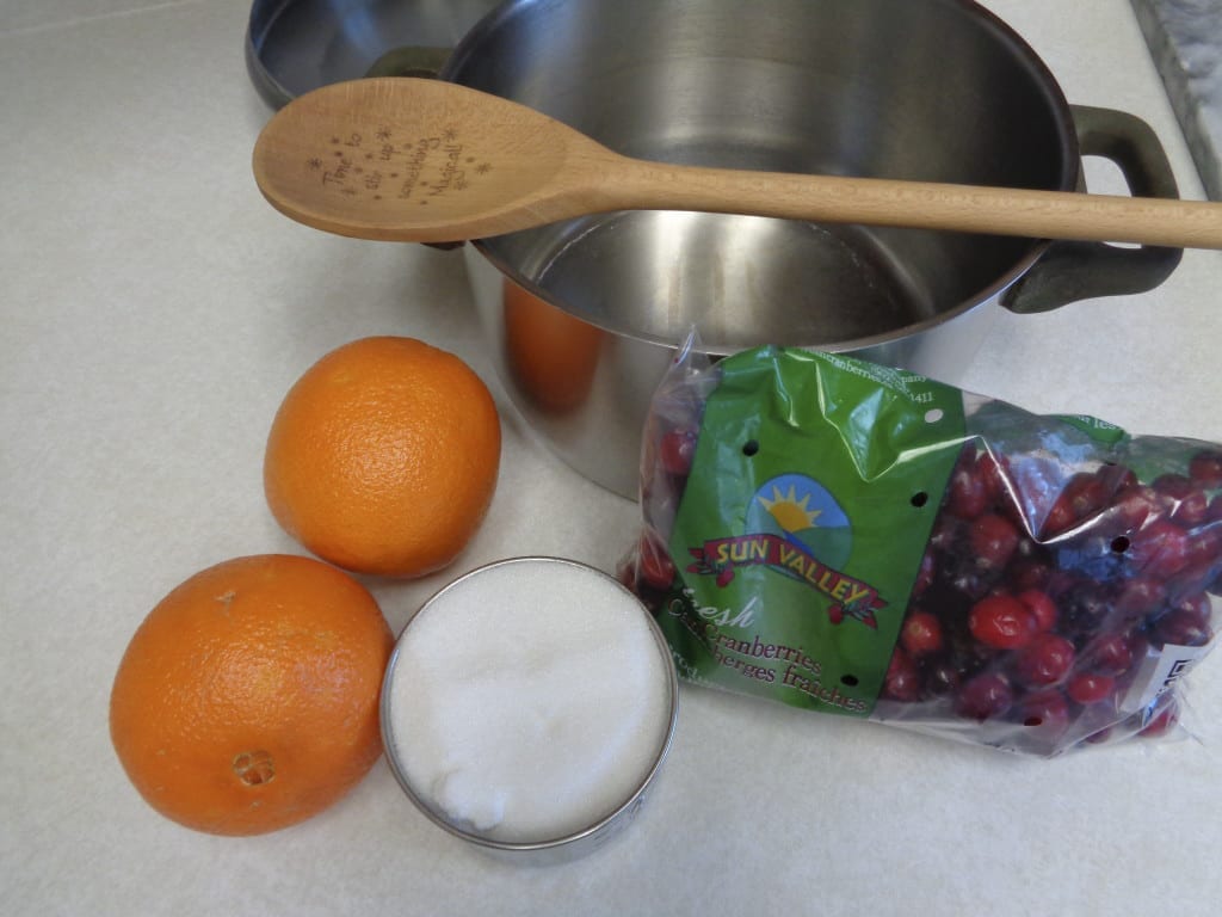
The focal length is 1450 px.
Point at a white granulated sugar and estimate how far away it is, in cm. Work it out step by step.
Pixel: (529, 700)
Edges: (431, 805), (627, 595)
Size in pixels = √((627 − 431)² + (805 − 595)²) = 287 px
Actual size ≈ 8.4 cm
Distance = focal length × actual size / size in pixels = 1450 × 8.4 / 287 = 42.4 cm
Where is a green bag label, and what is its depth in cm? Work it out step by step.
Pixel: (802, 530)
Edges: (754, 693), (857, 362)
Size in pixels = √((857 − 754)² + (693 − 362)²) = 347 px
Actual size ≈ 9.8 cm
Distance = focal length × actual size / size in pixels = 1450 × 9.8 / 347 = 41.0 cm
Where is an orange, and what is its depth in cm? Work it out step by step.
Pixel: (252, 694)
Edges: (149, 804), (359, 583)
Size in pixels = √((359 − 149)² + (804 − 583)²) = 305 px
Actual size ≈ 8.7 cm
Distance = focal length × actual size / size in pixels = 1450 × 8.7 / 305 = 41.4 cm
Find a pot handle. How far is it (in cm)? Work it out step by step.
Pixel: (1104, 257)
Edges: (1072, 301), (1146, 122)
Size in pixels = √((1146 − 1072)² + (301 − 122)²) = 194 px
Actual size ≈ 6.2 cm
Distance = focal length × actual size / size in pixels = 1450 × 6.2 / 194 = 46.3 cm
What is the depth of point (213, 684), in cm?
40.7
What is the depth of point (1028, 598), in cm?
40.5
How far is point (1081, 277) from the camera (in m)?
0.46
